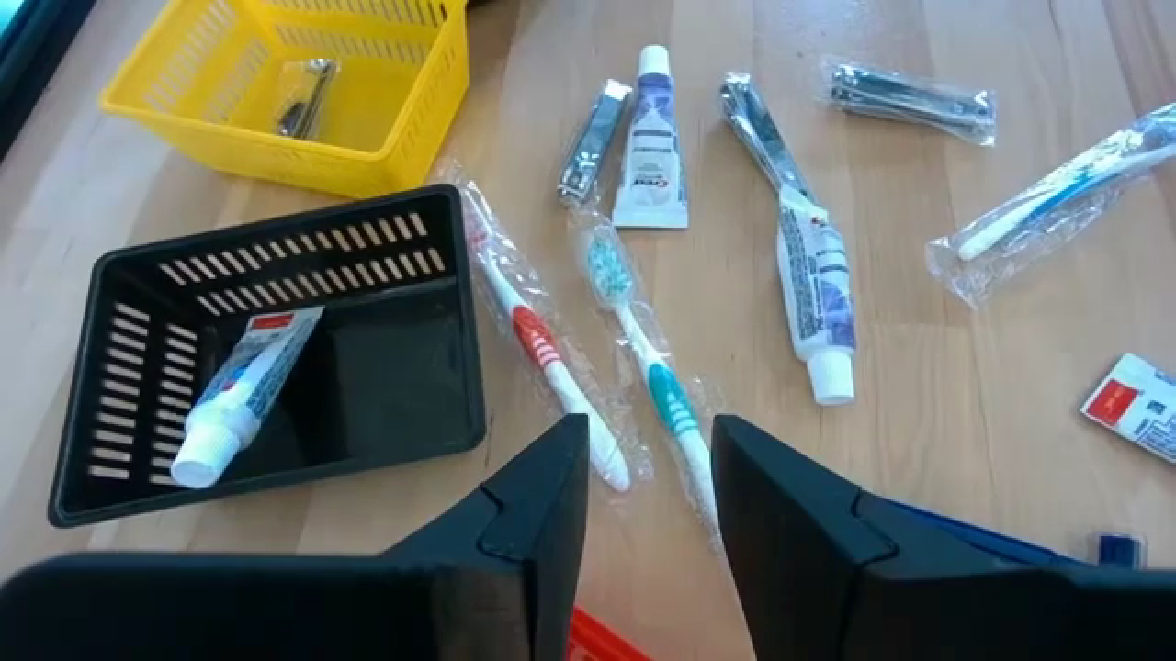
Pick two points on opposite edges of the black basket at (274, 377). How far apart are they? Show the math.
True size ≈ 15.5 cm
Opposite edges: (73, 391), (473, 314)
Size in pixels = sqrt((473 - 73)^2 + (391 - 314)^2) = 407 px
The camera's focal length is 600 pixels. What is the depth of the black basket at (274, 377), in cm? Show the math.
Distance = focal length * true size / size in pixels = 600 * 15.5 / 407 = 22.9 cm
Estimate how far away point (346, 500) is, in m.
0.253
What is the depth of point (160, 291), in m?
0.263
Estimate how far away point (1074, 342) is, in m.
0.255
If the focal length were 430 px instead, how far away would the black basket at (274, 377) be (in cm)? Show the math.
Distance = focal length * true size / size in pixels = 430 * 15.5 / 407 = 16.4 cm
